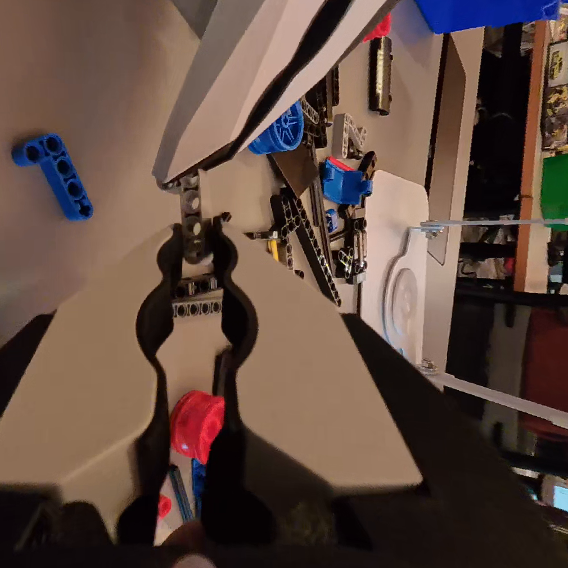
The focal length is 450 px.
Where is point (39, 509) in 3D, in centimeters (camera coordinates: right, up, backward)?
(-3.3, -3.0, -5.5)

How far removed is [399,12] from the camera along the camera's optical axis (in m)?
0.416

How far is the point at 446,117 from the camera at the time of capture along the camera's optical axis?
567 millimetres

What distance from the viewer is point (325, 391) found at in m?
0.081

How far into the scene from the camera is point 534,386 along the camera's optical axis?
53.90 inches

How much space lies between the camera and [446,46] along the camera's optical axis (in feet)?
1.799

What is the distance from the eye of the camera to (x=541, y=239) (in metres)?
1.944

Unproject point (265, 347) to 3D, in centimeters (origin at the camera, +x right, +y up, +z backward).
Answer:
(-0.5, -1.2, -8.7)

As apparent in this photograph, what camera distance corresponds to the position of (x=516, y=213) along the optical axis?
194.5cm

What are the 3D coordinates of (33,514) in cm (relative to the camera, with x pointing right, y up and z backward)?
(-3.3, -3.0, -5.5)

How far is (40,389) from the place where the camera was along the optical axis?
0.071 meters

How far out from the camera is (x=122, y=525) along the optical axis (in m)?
0.179
